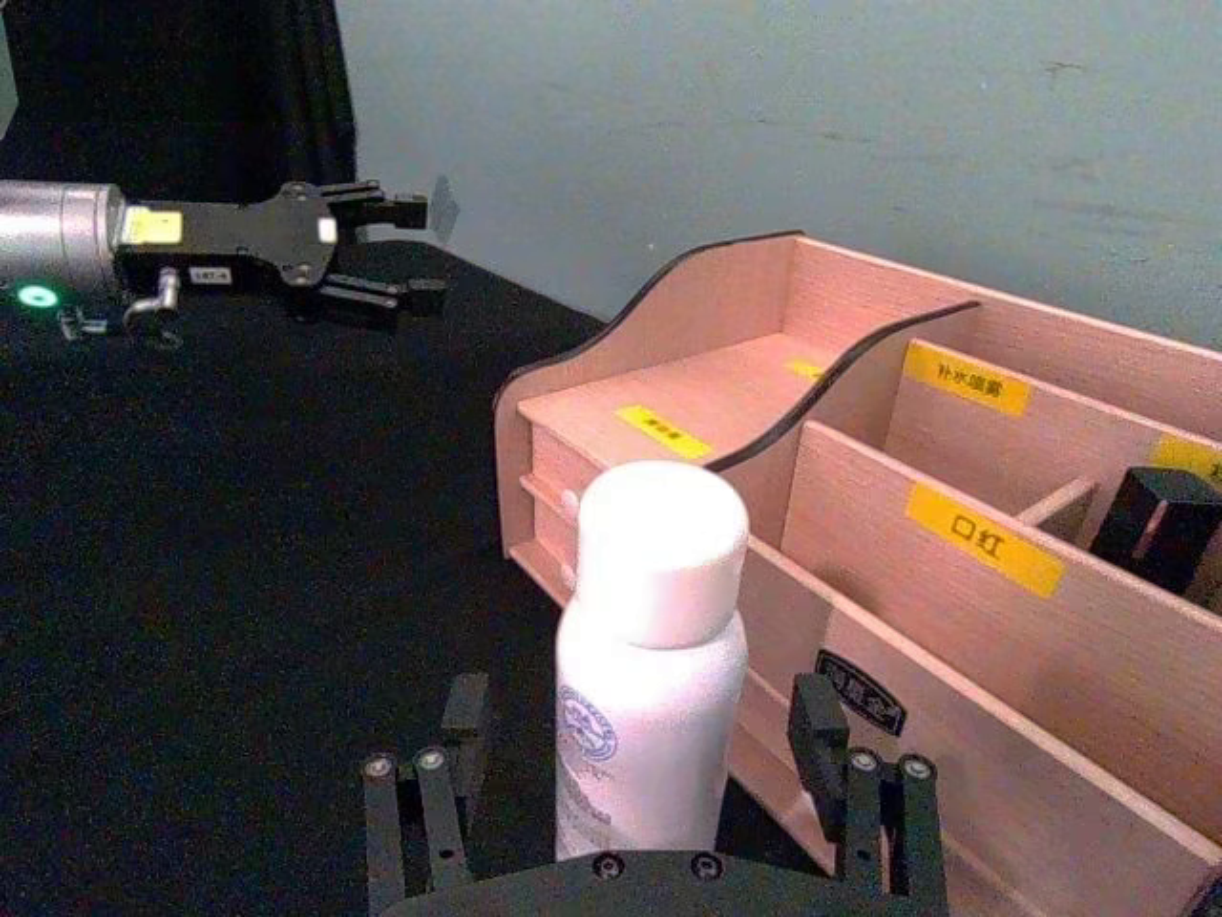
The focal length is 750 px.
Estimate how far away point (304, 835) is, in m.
0.241
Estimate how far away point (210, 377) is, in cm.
54.5
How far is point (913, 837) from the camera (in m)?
0.123
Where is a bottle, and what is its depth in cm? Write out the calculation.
Location: (652, 640)
Edge pixels: (556, 659), (745, 661)
Size in the image = sqrt((745 - 556)^2 + (661 - 659)^2) = 189 px
Real size ≈ 4.1 cm
Depth = focal length * real size / size in the image = 750 * 4.1 / 189 = 16.3 cm
